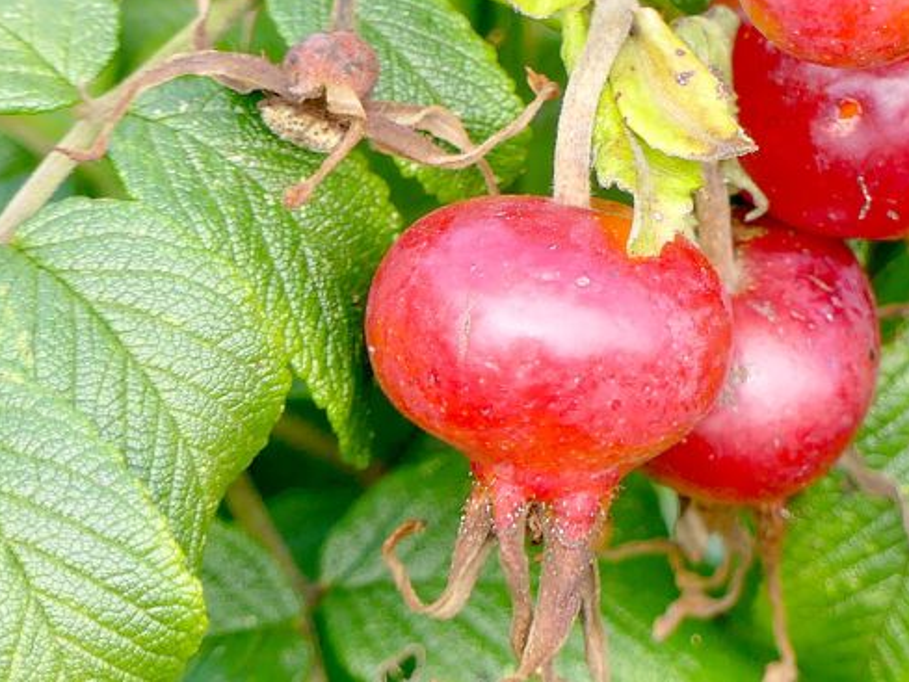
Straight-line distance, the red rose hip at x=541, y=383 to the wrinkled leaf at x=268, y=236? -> approx. 1.1 inches
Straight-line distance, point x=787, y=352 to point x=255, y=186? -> approx. 1.6 inches
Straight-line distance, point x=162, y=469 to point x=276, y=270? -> approx. 0.7 inches
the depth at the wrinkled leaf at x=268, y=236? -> approx. 7.1 inches
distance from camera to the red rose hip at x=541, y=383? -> approx. 6.4 inches
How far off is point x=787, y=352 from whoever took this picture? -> approx. 7.1 inches
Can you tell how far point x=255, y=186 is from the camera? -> approx. 7.2 inches
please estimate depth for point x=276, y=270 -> approx. 7.1 inches
